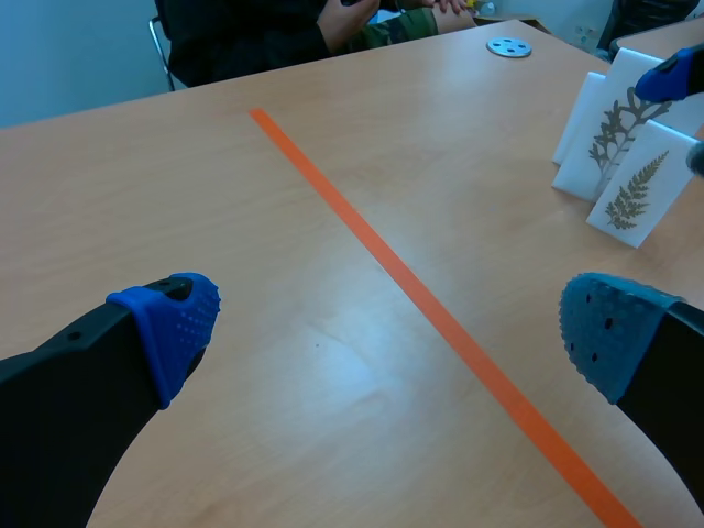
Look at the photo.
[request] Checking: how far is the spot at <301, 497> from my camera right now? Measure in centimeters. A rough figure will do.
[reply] 26 centimeters
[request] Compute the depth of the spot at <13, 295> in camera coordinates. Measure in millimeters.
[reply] 346 millimeters
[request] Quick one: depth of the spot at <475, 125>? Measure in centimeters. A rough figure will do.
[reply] 54 centimeters
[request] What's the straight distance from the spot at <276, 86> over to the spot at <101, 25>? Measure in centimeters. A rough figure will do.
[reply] 56 centimeters
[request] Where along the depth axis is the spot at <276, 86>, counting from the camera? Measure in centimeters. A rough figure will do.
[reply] 58 centimeters
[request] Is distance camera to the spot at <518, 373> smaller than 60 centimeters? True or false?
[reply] true
